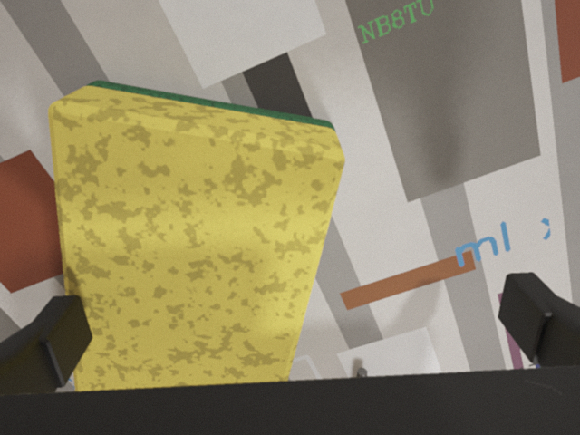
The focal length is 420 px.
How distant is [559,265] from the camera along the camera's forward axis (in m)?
0.14

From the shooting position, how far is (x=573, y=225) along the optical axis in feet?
0.44

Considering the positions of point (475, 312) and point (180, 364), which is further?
point (475, 312)

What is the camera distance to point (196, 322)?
11.9cm

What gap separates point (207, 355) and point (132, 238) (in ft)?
0.14

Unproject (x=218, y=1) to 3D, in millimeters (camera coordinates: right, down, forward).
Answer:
(-17, -52, 102)

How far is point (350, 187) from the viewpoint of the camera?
12.6cm

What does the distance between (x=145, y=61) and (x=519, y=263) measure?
0.13 m

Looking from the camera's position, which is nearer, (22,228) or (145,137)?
(145,137)

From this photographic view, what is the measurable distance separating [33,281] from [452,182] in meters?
0.14

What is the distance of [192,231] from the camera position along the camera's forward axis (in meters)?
0.10

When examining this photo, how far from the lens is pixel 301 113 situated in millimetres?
115

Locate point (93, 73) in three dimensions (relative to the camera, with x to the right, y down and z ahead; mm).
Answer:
(-51, -37, 109)

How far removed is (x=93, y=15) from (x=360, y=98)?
70 mm

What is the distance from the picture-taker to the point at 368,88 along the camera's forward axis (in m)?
0.11

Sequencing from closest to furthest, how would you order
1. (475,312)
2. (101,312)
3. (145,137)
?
(145,137) < (101,312) < (475,312)

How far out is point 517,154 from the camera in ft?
0.40
